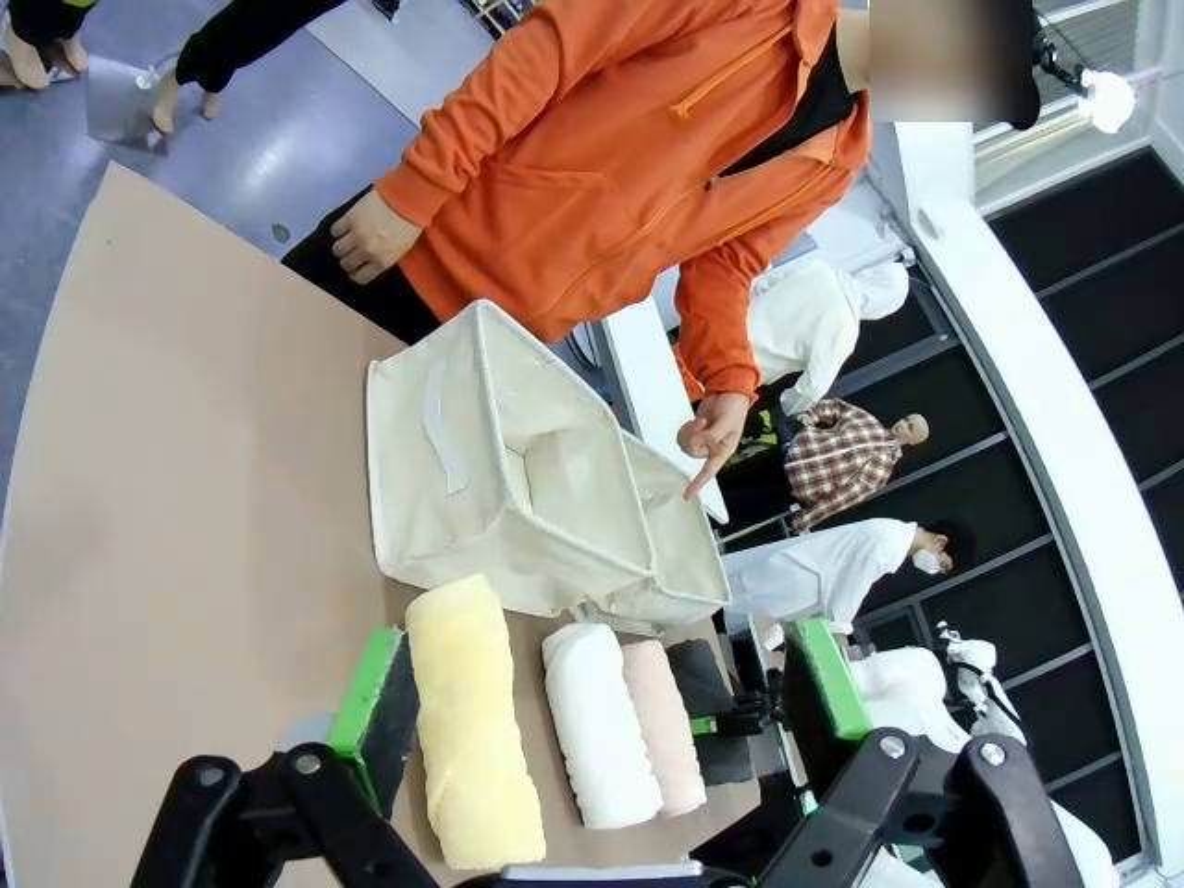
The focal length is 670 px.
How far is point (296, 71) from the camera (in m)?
2.189
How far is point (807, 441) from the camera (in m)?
3.258
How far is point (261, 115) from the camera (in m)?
1.909
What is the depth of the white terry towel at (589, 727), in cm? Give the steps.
True span ≈ 7.9 cm
Endpoints: (559, 736), (636, 715)
Apparent span = √((636 - 559)² + (736 - 715)²) = 80 px
Distance from the camera = focal length · true span / apparent span = 670 · 7.9 / 80 = 66.2 cm
